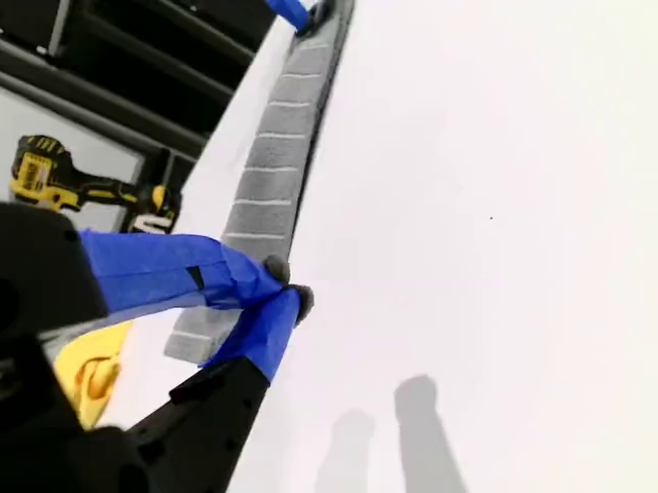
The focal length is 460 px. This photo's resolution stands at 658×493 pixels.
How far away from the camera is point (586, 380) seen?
11.8 cm

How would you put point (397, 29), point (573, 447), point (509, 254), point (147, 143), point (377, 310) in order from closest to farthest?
point (573, 447)
point (509, 254)
point (377, 310)
point (397, 29)
point (147, 143)

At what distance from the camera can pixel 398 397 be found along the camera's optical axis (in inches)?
6.83

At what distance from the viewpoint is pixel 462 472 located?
0.456ft

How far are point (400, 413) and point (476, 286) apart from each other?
54 millimetres

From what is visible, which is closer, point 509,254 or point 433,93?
point 509,254

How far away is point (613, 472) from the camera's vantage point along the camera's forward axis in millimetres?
106

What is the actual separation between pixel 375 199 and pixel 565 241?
0.380 ft

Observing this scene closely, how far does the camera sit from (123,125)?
3.26m

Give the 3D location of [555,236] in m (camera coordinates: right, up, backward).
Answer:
(0.068, 0.003, -0.141)

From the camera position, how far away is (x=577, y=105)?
15.3cm

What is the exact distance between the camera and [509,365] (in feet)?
0.46

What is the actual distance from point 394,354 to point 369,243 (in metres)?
0.06

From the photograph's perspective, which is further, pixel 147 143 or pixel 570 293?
pixel 147 143

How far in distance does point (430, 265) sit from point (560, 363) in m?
0.07

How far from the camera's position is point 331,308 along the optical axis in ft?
0.78

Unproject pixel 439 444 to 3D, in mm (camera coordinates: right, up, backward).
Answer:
(34, -64, -150)

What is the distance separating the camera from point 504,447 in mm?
131

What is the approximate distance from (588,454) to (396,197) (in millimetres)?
138

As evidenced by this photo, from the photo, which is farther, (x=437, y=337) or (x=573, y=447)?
(x=437, y=337)

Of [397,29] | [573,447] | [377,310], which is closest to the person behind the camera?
[573,447]

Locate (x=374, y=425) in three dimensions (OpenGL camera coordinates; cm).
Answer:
(1.6, -6.9, -17.9)
